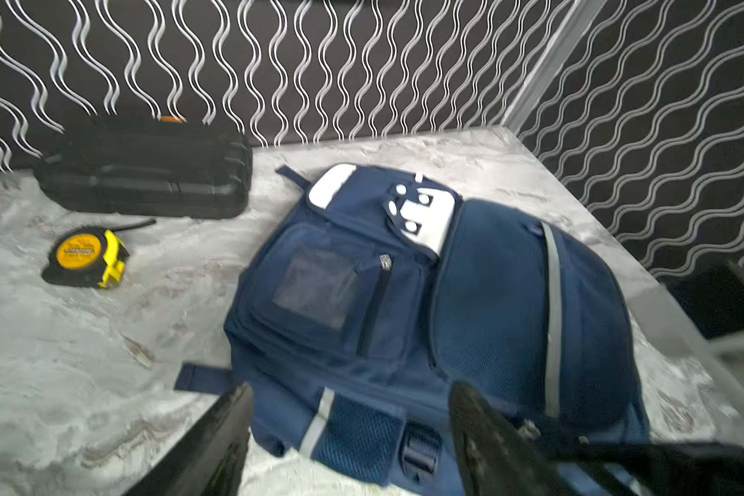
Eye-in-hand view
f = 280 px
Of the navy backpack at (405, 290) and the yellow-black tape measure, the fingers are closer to the navy backpack.
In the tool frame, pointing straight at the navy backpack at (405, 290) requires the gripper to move down.
